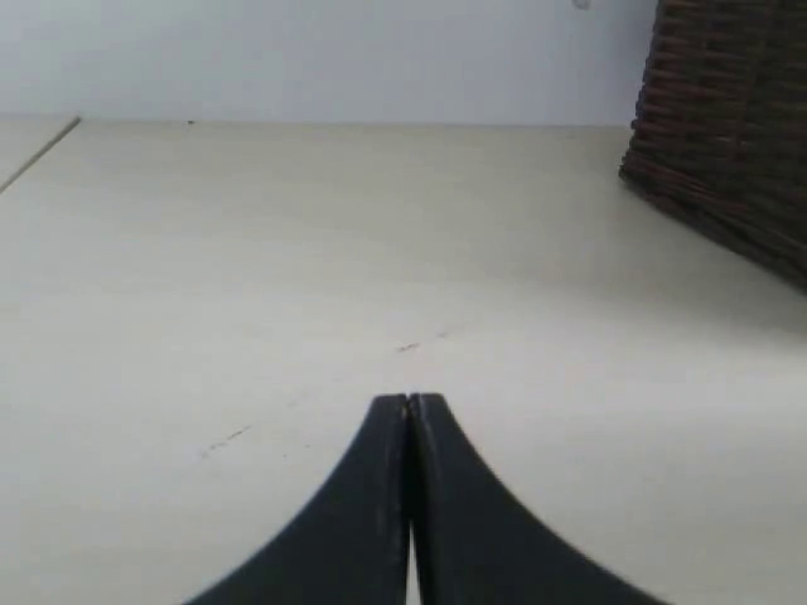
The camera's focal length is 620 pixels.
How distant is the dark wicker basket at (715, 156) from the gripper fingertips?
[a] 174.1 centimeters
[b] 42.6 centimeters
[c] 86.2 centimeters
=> [b] 42.6 centimeters
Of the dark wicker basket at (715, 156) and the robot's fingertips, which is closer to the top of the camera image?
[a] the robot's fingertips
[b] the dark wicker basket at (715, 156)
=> [b] the dark wicker basket at (715, 156)
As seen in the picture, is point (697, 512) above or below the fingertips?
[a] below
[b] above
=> [a] below
